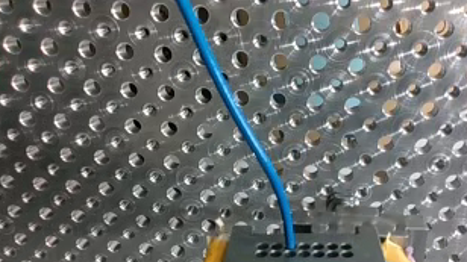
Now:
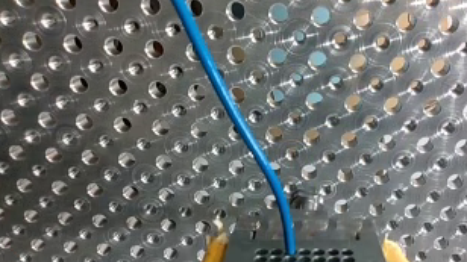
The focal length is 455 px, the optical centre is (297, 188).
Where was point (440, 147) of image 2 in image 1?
out of view
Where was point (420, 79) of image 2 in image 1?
[457, 84]
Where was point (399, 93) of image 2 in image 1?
[436, 98]
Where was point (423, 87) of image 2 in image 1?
[460, 92]
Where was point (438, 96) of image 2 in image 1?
out of view
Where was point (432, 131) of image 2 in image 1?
out of view
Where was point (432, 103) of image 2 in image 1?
out of view
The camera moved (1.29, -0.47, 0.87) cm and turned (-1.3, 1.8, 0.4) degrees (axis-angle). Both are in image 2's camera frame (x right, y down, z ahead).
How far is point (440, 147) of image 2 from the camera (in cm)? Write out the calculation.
Same point in image 1: out of view, so can't triangulate
Estimated depth: about 24.3 cm
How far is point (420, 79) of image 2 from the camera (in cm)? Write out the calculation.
Same point in image 1: (457, 84)
Lens distortion: small
With the camera's turn undone = (457, 84) rotated by (1.3, -1.8, -0.4) degrees = (441, 73)
Parallax in x = 441 - 420 = 21 px
Pixels from centre = 441 - 297 = 144 px
Depth = (focal length * move right - pixels from centre * move ahead) / parallax = (455 * 1.29 - 144 * 0.87) / 21 = (586.95 - 125.28) / 21 = 461.67 / 21 = 22.0 cm
